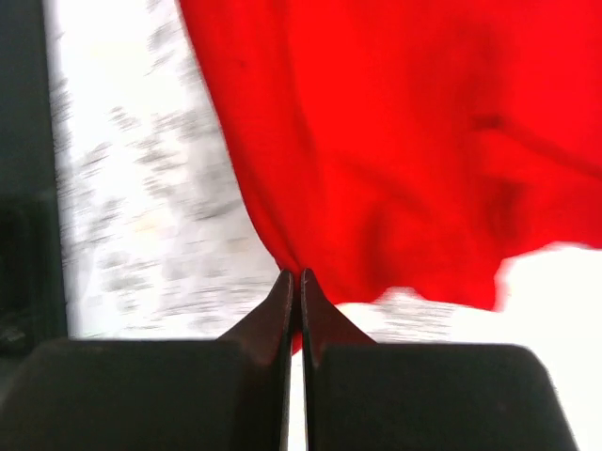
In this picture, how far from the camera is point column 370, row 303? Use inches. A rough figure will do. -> Point column 370, row 303 sits about 9 in away.
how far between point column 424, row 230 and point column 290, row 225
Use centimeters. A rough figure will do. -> I'd say 8 cm.
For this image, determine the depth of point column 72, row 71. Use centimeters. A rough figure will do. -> Point column 72, row 71 sits about 20 cm away.
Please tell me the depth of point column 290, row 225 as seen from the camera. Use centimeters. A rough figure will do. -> It's roughly 21 cm from the lens.
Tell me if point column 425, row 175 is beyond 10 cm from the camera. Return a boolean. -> true
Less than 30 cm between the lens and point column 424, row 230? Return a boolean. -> true
